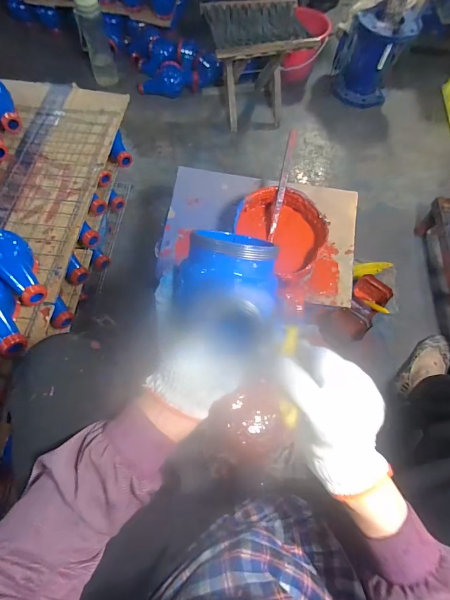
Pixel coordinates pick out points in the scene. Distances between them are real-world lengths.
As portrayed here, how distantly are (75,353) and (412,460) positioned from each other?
0.408 m

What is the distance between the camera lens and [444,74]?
120.3 cm

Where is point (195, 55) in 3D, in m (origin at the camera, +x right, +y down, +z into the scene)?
(-0.105, -0.856, 1.135)

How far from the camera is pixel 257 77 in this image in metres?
1.115

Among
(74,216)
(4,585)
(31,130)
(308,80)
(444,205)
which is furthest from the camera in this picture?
(308,80)

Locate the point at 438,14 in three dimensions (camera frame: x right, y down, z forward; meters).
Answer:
(0.726, -0.974, 1.105)

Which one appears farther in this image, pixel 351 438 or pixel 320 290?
pixel 320 290

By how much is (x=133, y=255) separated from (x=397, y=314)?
73.9 cm

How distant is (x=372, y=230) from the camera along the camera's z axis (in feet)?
3.366

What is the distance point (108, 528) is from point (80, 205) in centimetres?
63.0

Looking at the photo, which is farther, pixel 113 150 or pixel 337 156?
pixel 337 156

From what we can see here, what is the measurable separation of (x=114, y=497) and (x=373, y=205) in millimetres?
1059

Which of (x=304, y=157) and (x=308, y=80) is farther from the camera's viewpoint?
(x=308, y=80)

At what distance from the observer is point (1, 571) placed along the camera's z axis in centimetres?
24.6

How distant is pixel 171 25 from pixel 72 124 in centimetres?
72.1

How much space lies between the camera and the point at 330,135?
3.642 feet

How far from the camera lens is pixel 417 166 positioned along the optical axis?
3.569 feet

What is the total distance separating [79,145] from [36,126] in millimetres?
117

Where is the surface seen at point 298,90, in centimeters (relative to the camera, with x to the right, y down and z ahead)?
(28.9, -83.0, 128.1)

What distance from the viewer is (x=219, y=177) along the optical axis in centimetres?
66.5

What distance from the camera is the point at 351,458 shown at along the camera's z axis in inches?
11.17

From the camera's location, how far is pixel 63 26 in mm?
1200

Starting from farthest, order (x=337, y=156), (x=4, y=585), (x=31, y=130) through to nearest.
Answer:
(x=337, y=156)
(x=31, y=130)
(x=4, y=585)
